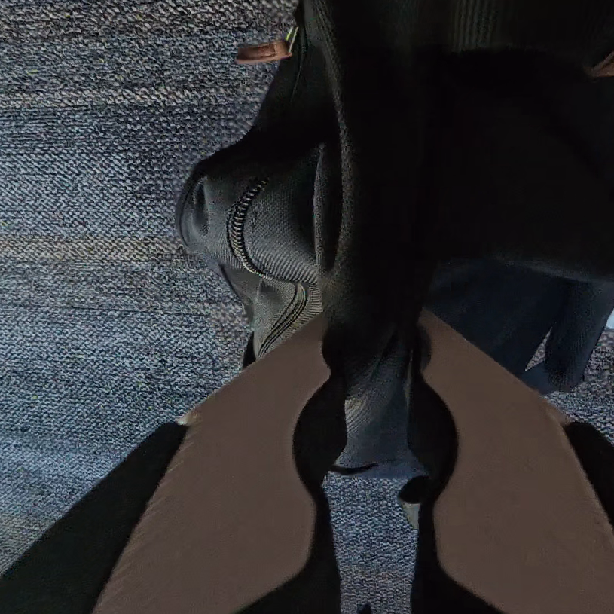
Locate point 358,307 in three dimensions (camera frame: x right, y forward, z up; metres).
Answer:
(0.010, 0.110, 0.000)

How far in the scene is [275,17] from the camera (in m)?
0.64

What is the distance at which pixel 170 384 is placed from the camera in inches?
34.20

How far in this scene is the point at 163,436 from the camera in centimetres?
9.3

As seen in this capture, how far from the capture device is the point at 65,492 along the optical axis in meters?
1.04

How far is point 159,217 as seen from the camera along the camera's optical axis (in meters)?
0.77

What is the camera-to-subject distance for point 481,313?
0.490ft

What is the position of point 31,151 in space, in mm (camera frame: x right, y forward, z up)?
(-320, 795, 182)

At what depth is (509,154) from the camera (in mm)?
108

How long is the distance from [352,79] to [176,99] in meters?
0.65

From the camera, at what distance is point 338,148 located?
107 mm

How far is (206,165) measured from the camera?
0.503 feet

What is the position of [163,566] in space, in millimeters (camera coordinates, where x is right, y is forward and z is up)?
(-16, 72, -31)
